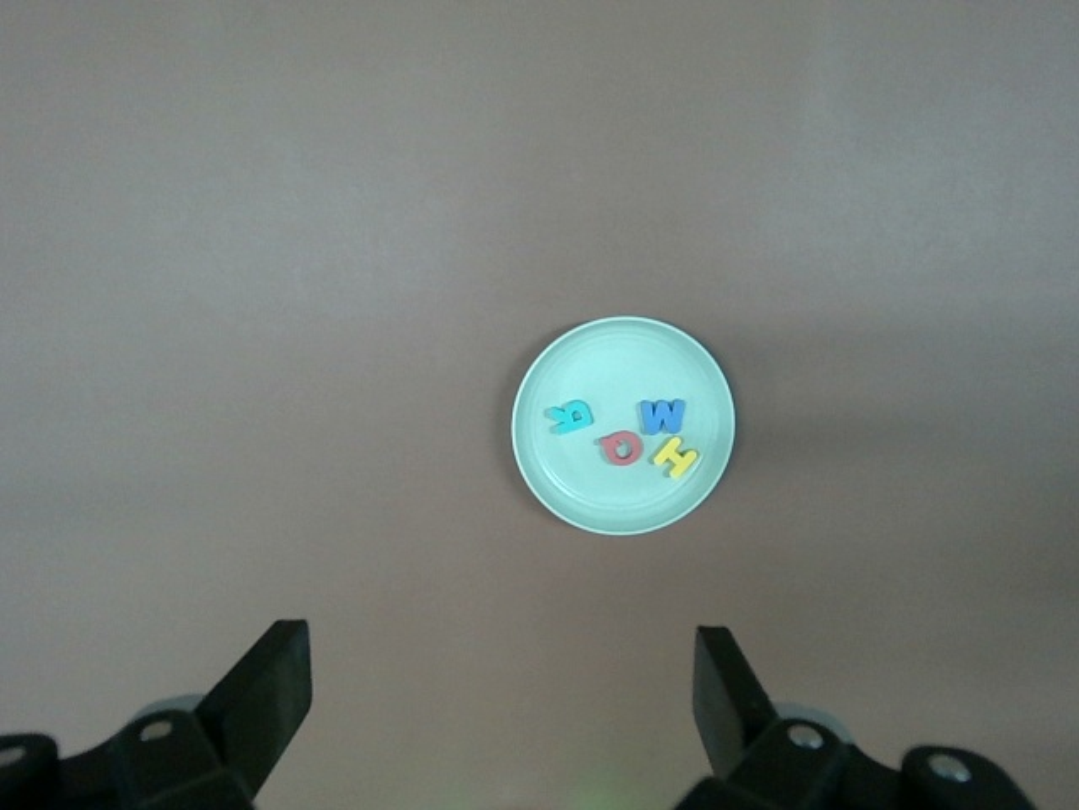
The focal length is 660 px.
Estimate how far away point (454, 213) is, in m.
0.571
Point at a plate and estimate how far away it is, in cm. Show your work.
Position in the image: (624, 405)
Endpoints: (511, 426), (734, 426)
Span in pixels = 734 − 511 = 223 px
Actual span ≈ 20.0 cm
Distance = focal length × actual span / span in pixels = 660 × 20.0 / 223 = 59.2 cm
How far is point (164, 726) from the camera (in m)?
0.105
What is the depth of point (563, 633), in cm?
64.7
